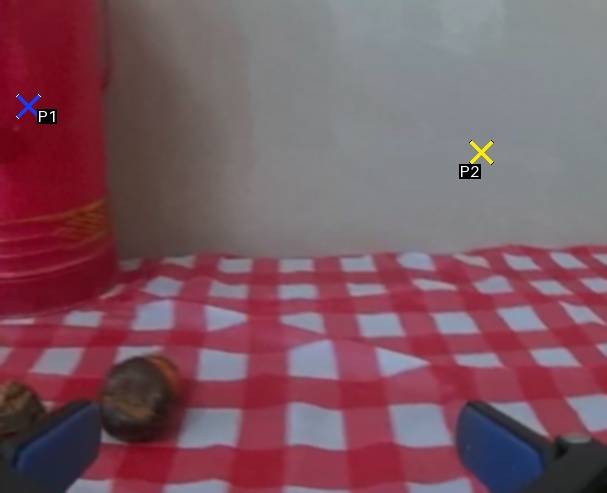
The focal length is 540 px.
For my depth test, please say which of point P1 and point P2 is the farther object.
That's point P2.

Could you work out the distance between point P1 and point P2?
approx 16.0 inches

